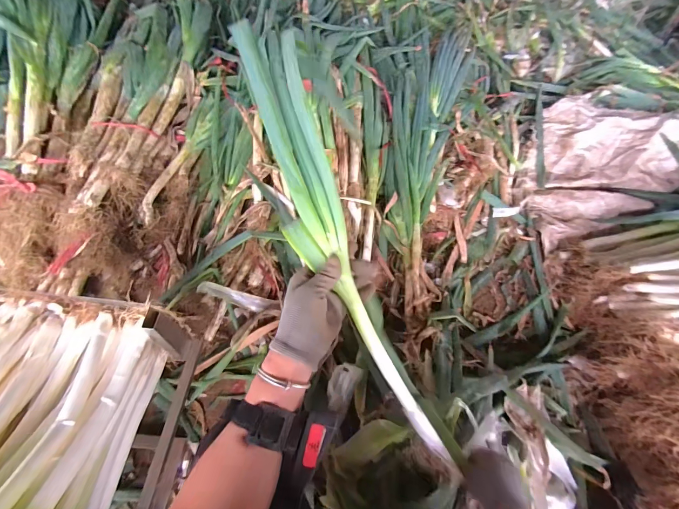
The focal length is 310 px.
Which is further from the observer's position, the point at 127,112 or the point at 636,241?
the point at 636,241

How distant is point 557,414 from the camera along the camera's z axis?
27.02 inches

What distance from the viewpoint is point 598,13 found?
4.794 ft

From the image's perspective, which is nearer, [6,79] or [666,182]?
[6,79]

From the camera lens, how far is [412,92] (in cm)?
105.8

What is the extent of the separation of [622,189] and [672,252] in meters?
0.320

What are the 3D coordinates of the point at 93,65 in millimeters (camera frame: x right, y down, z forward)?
(-697, -536, 873)

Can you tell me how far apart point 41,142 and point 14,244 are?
0.265 metres

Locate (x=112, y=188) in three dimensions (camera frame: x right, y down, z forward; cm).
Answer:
(-51.5, -15.0, 70.0)

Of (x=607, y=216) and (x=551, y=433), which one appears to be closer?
(x=551, y=433)

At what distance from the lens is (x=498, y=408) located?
0.648 metres

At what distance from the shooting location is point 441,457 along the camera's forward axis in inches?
17.40

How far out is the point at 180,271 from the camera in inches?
32.90

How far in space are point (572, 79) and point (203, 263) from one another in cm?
152.2

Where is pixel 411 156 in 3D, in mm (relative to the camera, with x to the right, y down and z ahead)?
(223, -305, 966)

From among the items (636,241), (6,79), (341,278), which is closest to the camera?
(341,278)

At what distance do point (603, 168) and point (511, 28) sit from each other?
2.436 feet

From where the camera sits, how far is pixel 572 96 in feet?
3.818

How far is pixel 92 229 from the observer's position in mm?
691

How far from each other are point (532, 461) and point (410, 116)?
3.170 ft

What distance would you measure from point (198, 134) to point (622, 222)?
52.38 inches

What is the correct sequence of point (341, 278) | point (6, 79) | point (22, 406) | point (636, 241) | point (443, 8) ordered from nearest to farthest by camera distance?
point (341, 278)
point (22, 406)
point (6, 79)
point (636, 241)
point (443, 8)

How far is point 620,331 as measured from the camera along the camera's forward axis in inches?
29.23
